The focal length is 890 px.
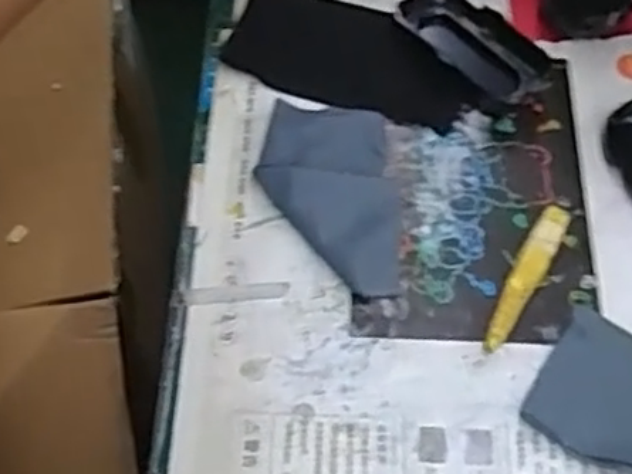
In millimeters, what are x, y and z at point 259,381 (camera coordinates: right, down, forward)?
(-32, 82, 510)

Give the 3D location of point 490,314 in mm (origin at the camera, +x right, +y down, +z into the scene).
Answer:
(101, 45, 524)

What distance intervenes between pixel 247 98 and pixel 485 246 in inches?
7.47

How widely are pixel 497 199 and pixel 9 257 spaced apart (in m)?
0.393

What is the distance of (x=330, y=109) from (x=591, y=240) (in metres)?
0.185

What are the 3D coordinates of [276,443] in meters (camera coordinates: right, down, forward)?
(-0.022, 0.114, 0.492)

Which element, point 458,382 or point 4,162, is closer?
point 458,382

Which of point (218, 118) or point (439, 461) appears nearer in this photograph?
point (439, 461)

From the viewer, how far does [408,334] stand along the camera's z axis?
0.524 meters

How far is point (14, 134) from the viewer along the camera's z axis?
0.712 metres

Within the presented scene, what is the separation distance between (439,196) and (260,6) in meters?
0.200

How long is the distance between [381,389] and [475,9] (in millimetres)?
279

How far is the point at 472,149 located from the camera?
58.9cm

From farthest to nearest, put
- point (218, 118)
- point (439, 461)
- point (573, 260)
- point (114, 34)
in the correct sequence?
point (114, 34), point (218, 118), point (573, 260), point (439, 461)

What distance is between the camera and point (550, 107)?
59.7 centimetres

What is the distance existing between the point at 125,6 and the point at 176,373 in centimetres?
36.9

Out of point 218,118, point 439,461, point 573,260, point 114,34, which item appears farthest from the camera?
point 114,34

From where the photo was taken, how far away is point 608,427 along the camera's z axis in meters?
0.486

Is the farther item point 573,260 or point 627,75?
point 627,75

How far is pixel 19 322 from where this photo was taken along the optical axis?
0.593m

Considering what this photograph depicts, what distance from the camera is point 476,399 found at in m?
0.503

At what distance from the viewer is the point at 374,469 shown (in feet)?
1.588

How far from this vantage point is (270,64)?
61.9 centimetres
